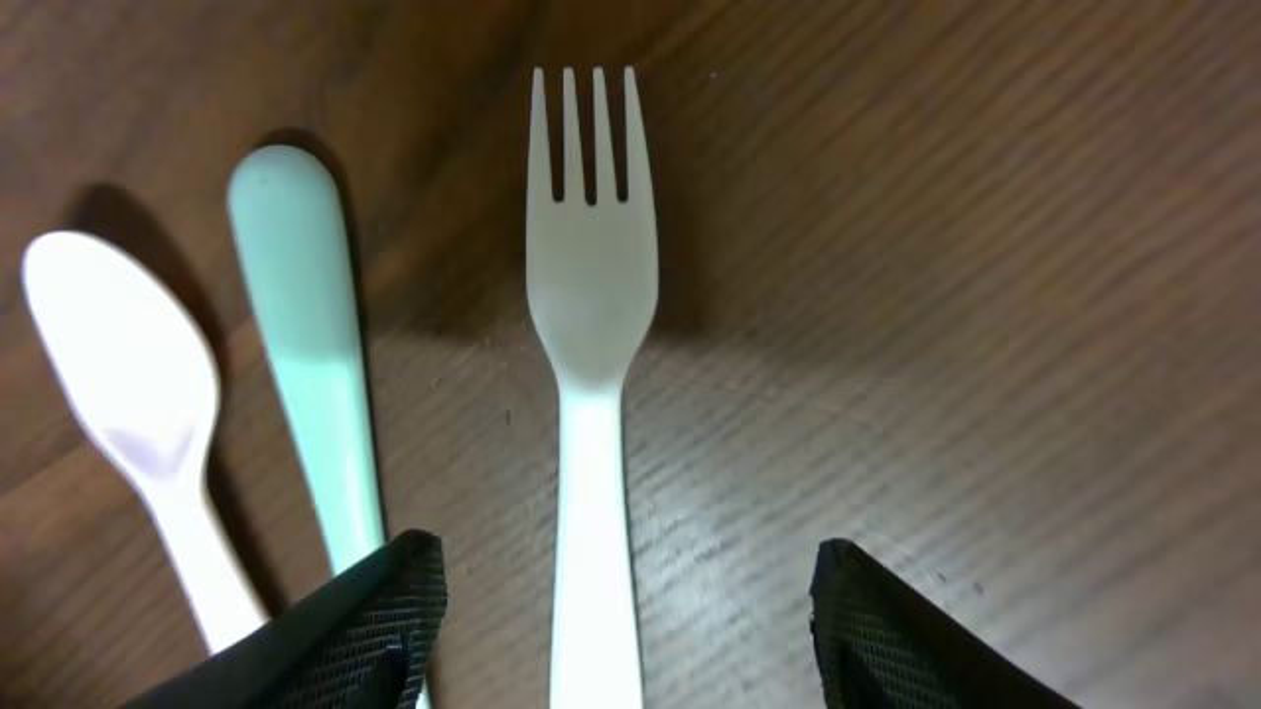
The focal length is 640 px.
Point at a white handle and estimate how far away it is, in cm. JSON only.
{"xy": [229, 613], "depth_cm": 15.2}
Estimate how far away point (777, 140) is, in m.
0.123
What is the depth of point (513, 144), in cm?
12.6
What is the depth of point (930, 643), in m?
0.066
